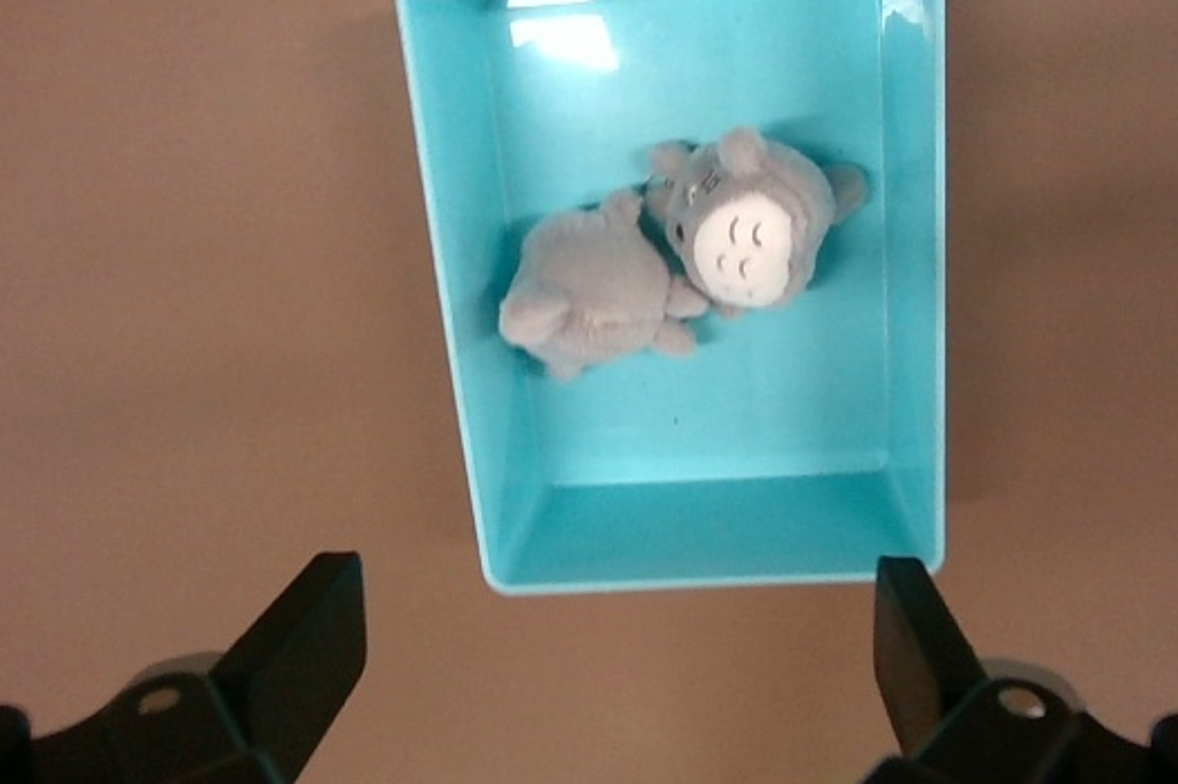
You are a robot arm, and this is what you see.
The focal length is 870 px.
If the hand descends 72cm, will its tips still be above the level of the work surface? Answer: no
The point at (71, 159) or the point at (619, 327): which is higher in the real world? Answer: the point at (619, 327)
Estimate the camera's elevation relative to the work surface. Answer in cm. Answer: 50.0cm
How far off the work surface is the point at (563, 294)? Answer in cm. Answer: 8.1cm
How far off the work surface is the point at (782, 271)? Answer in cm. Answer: 7.1cm
